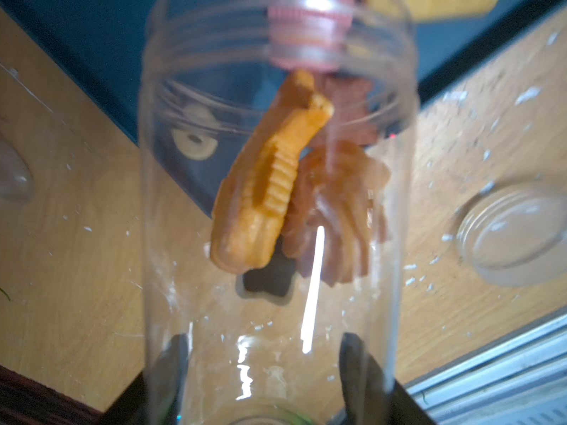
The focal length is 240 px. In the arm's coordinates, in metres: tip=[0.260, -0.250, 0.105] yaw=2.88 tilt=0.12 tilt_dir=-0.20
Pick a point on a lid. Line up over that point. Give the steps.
Lid: pixel (523, 238)
Going straight down, the gripper lands at: (273, 223)
Error right in the picture ≈ 0.170 m
Error up in the picture ≈ 0.001 m
Picture right, in the arm's axes = (cos(yaw), sin(yaw)) = (cos(2.88), sin(2.88)) = (-0.966, 0.259)
Picture up, in the arm's axes = (-sin(yaw), cos(yaw)) = (-0.259, -0.966)
Move = error right * picture right + error up * picture up = 0.170 * (-0.966, 0.259) + 0.001 * (-0.259, -0.966) = (-0.164, 0.043) m
Goal = tip + move = (0.260, -0.250) + (-0.164, 0.043) = (0.096, -0.207) m
Length of the move = sqrt((-0.164)^2 + 0.043^2) = 0.170 m
Already lined up (within 0.02 m)? 0.170 >= 0.02, so no
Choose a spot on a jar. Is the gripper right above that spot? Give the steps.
Jar: pixel (301, 332)
Going straight down, the gripper lands at: (273, 223)
Error right in the picture ≈ 0.015 m
Error up in the picture ≈ 0.021 m, ignoring height (the point only appears below the landing spot because of the viewpoint)
Picture right, in the arm's axes = (cos(yaw), sin(yaw)) = (cos(2.88), sin(2.88)) = (-0.966, 0.259)
Picture up, in the arm's axes = (-sin(yaw), cos(yaw)) = (-0.259, -0.966)
Move = error right * picture right + error up * picture up = 0.015 * (-0.966, 0.259) + 0.021 * (-0.259, -0.966) = (-0.020, -0.016) m
Goal = tip + move = (0.260, -0.250) + (-0.020, -0.016) = (0.240, -0.266) m
Length of the move = sqrt((-0.020)^2 + (-0.016)^2) = 0.026 m
Lined up (within 0.02 m)? 0.026 >= 0.02, so no
